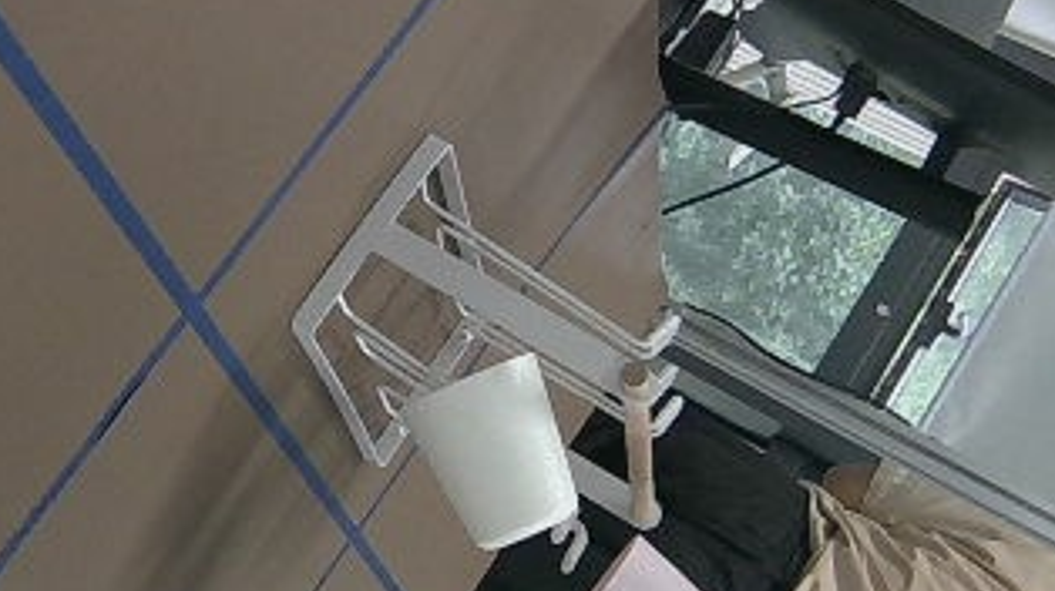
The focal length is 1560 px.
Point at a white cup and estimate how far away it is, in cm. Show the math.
Pixel: (488, 434)
Edges: (466, 377), (520, 540)
Size in pixels = sqrt((520 - 466)^2 + (540 - 377)^2) = 172 px
True size ≈ 8.5 cm
Distance from the camera = focal length * true size / size in pixels = 1560 * 8.5 / 172 = 77.1 cm
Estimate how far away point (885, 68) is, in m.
1.177
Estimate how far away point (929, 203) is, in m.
1.244
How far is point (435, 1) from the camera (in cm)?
77.0
